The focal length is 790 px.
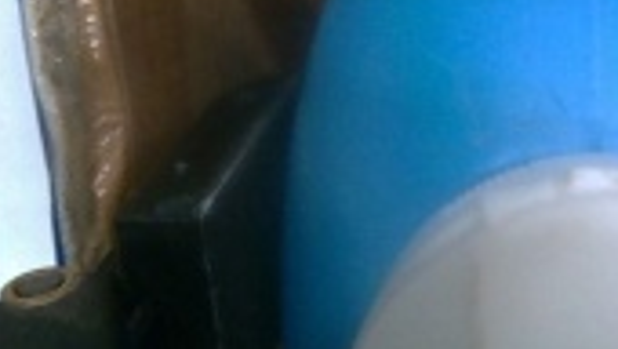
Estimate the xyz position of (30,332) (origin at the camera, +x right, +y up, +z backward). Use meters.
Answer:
(-0.021, -0.012, -0.067)

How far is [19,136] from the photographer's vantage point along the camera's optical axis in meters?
0.269

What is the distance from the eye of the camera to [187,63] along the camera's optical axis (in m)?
0.086

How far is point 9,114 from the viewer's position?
26.9 cm

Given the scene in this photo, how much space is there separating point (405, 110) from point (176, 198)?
22 mm

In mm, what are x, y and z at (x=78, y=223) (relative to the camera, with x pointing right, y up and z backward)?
(-19, -4, -71)

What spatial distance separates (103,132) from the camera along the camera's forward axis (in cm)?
7.0

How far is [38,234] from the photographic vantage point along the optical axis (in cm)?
27.4

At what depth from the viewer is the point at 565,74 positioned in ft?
0.222

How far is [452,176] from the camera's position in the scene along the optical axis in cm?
7.0

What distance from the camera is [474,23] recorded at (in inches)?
2.84

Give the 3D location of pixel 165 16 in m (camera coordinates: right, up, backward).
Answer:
(-0.015, 0.018, -0.091)

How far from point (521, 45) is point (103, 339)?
42mm

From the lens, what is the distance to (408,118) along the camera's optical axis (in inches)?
2.89
